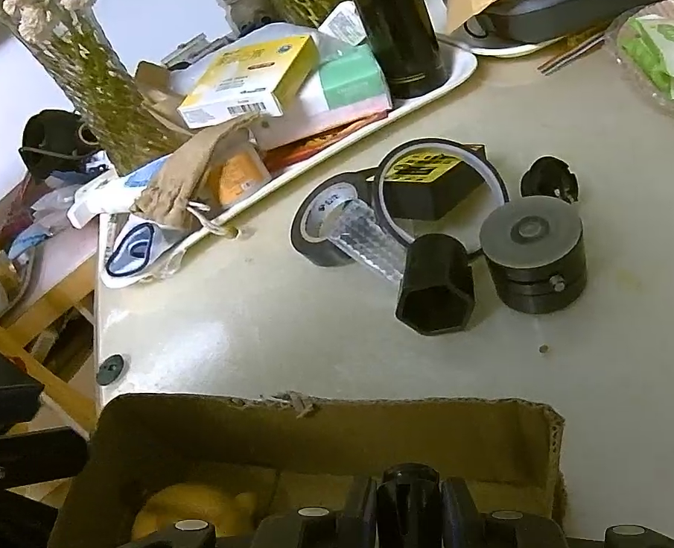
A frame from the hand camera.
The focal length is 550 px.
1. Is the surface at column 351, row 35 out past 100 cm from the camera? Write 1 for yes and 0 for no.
0
